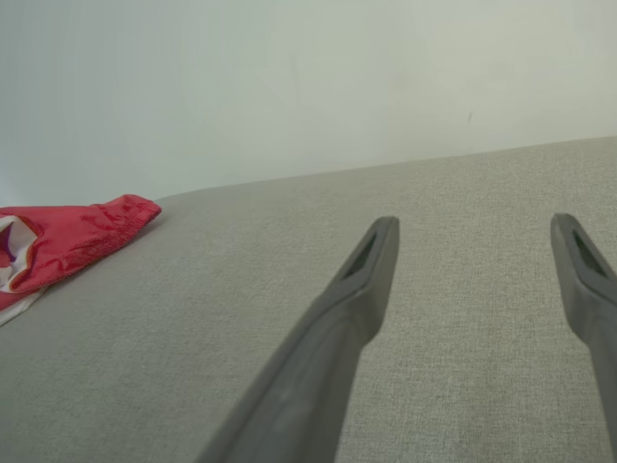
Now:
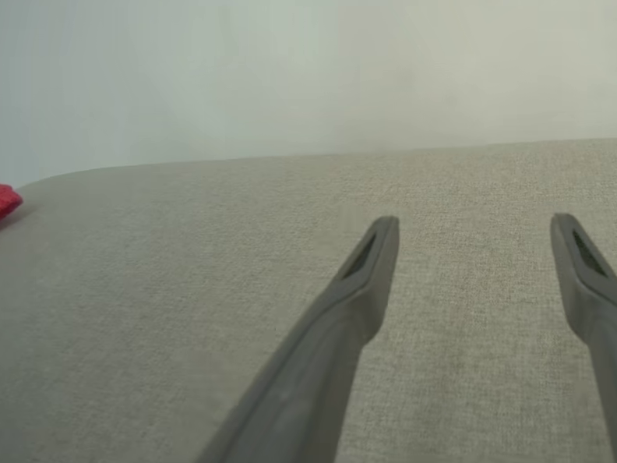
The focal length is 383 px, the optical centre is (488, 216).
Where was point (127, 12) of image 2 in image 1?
[215, 73]
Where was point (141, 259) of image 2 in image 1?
[281, 238]
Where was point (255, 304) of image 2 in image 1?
hidden
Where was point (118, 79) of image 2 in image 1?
[204, 125]
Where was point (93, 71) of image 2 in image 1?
[183, 120]
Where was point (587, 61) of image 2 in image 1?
[574, 84]
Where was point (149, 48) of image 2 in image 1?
[231, 100]
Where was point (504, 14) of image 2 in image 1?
[507, 54]
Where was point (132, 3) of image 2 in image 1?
[219, 66]
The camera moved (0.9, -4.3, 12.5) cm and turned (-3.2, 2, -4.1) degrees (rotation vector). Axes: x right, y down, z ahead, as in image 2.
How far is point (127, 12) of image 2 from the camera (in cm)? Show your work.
In image 1: (215, 73)
Lens distortion: too large to triangulate
Estimated depth ≈ 47.8 cm
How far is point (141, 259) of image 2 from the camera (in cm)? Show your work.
In image 1: (281, 238)
Lens distortion: too large to triangulate
Estimated depth ≈ 24.2 cm
